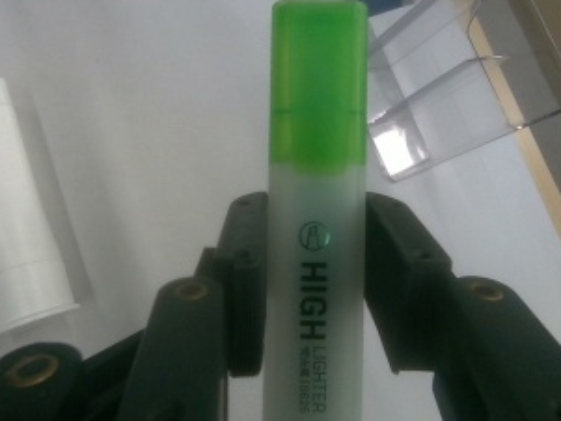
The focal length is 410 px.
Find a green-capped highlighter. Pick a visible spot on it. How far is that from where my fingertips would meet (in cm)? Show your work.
Where the fingertips would meet: at (310, 221), depth ~ 11.2 cm
Green-capped highlighter: at (319, 38), depth ~ 7.9 cm
Ahead = object depth - fingertip depth = 7.9 - 11.2 = -3.3 cm
Right of the fingertips ~ -0.1 cm
Down from the fingertips ~ -3.8 cm
Distance = sqrt(ahead**2 + right**2 + down**2) = sqrt((-3.3)**2 + (-0.1)**2 + (-3.8)**2) = 5.0 cm
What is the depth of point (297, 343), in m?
0.08
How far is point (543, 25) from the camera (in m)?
0.23
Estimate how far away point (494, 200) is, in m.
0.34
